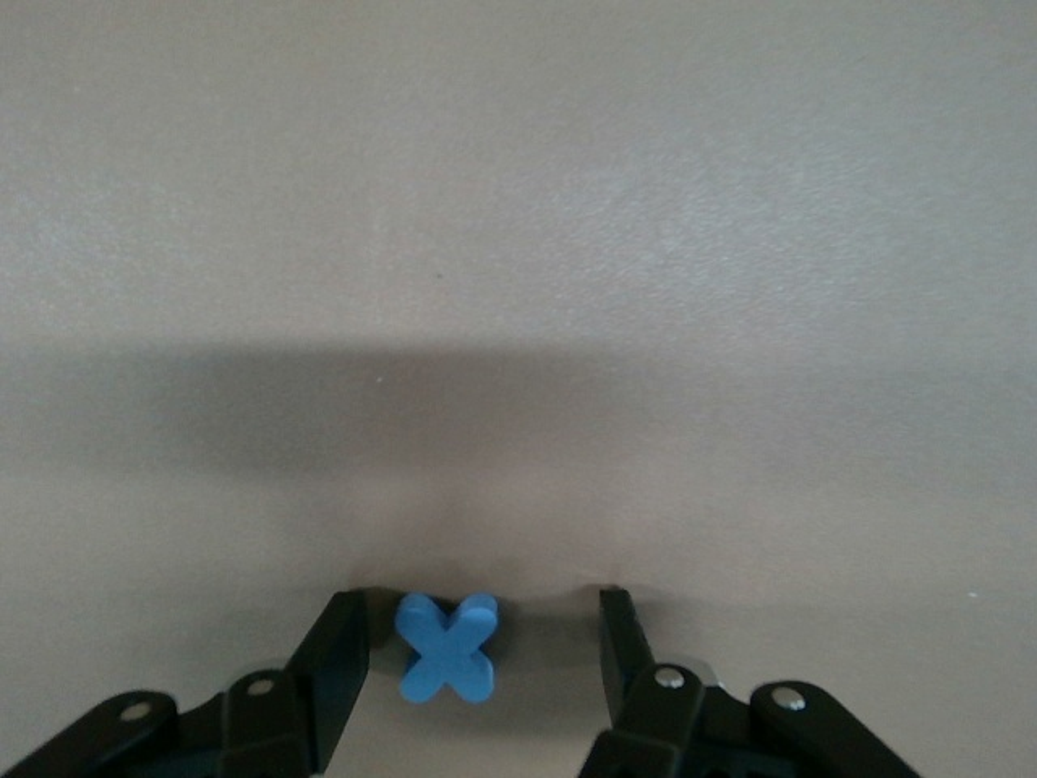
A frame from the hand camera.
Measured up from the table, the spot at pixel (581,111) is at 0.0 inches.
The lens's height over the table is 5.8 inches.
